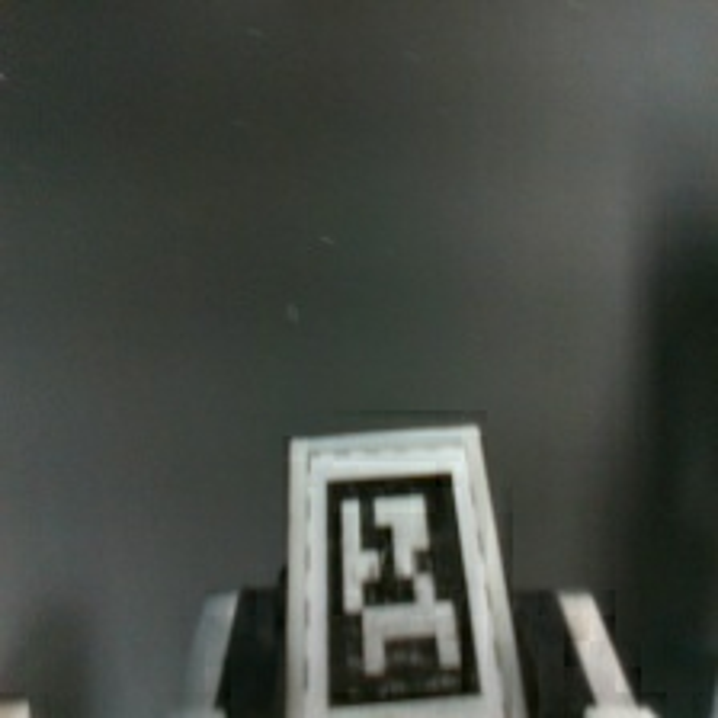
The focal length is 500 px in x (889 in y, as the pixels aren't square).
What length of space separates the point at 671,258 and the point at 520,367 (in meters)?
0.062

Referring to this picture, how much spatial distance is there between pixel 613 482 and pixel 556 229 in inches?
2.28

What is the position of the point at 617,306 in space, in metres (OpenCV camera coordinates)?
(0.095, -0.010, 0.192)

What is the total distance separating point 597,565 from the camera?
0.191 meters

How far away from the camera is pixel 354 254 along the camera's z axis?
0.621 feet

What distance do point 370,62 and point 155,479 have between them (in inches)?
4.64

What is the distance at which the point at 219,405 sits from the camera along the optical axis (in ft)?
0.616

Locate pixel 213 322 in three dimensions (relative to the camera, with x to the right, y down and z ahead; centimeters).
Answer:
(-5.6, -0.6, 18.8)

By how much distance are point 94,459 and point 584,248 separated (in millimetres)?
188

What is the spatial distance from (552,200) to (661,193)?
4.2cm

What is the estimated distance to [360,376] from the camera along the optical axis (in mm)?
189

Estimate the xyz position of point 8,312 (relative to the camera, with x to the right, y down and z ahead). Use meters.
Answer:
(-0.131, -0.008, 0.186)

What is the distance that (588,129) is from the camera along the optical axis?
19.2cm

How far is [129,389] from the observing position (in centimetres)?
18.7

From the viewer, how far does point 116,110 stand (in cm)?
18.7

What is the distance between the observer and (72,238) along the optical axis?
0.187 m

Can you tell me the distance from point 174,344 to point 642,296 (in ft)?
0.576

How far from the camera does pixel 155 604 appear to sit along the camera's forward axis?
0.187 m
